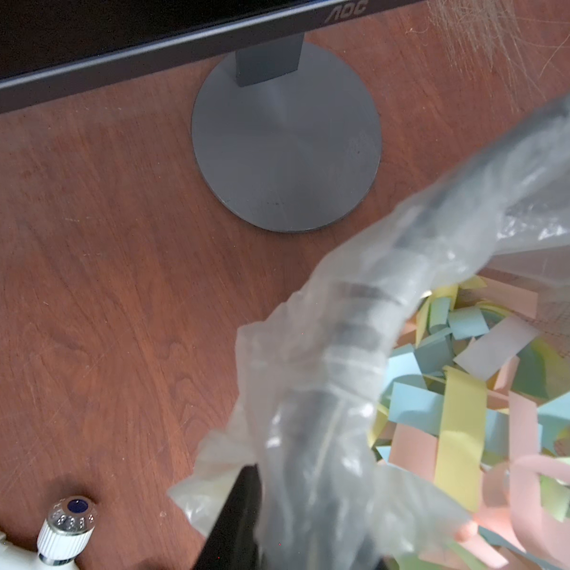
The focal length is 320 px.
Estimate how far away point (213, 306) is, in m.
0.306
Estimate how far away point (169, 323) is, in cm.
30.0
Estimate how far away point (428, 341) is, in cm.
18.8
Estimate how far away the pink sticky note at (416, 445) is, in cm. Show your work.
Real size ≈ 1.8 cm
Endpoints: (406, 469), (423, 432)
Size in the image = √((423 − 406)² + (469 − 432)²) = 41 px
Distance = focal length × real size / size in the image = 320 × 1.8 / 41 = 14.0 cm
